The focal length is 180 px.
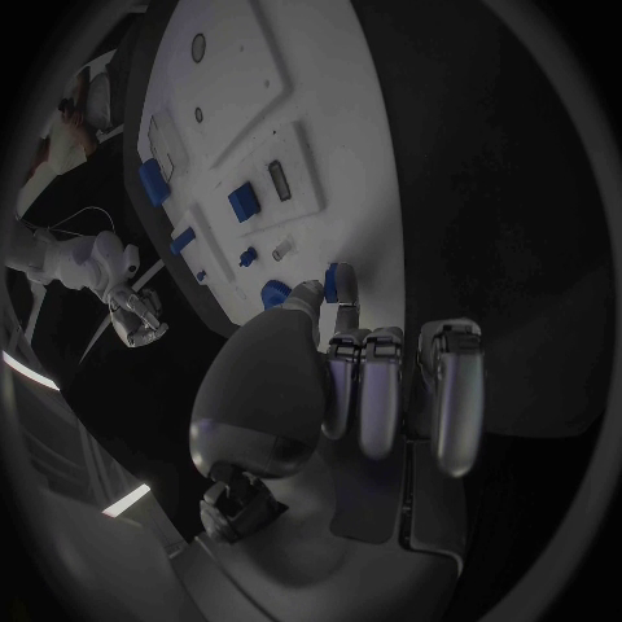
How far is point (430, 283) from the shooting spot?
0.117m

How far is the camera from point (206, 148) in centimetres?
12.1

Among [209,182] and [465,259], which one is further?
[209,182]

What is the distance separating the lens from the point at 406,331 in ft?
0.515

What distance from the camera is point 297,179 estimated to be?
0.351 ft

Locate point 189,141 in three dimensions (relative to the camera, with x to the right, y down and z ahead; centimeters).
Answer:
(-14.0, -15.4, 13.4)

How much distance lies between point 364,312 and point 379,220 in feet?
0.252

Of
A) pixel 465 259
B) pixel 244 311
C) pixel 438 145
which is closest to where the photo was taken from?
pixel 438 145

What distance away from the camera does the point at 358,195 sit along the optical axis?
0.103 meters

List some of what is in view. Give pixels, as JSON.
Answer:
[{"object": "small blue peg", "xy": [332, 280]}]

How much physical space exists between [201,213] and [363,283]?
0.226 meters

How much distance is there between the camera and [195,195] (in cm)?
18.7

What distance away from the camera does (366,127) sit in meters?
0.075

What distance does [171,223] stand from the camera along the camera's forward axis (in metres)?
0.280

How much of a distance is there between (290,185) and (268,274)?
11.4 cm

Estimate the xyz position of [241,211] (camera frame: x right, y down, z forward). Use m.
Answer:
(-0.059, -0.065, 0.128)

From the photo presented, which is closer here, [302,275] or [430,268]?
[430,268]
